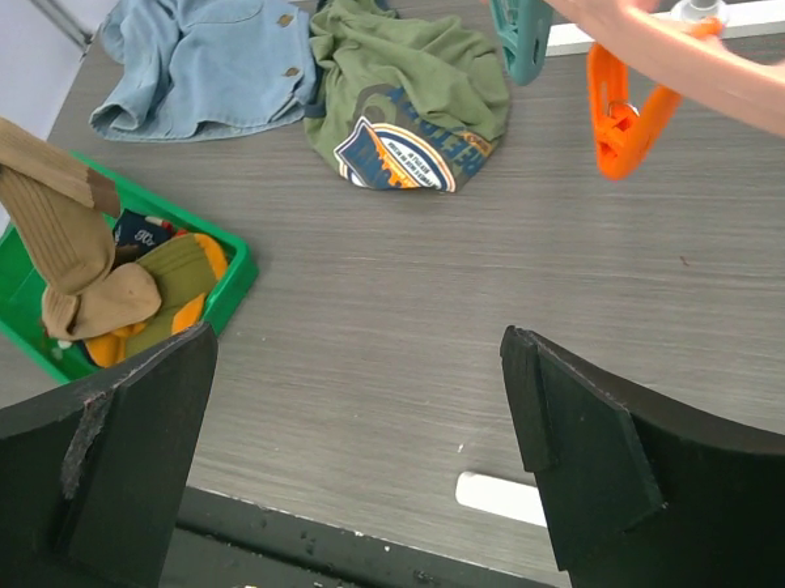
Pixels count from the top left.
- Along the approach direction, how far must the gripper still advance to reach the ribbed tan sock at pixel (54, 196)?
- About 26.3 centimeters.
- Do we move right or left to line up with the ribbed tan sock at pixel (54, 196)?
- Left.
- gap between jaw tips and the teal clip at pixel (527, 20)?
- About 14.1 centimeters.
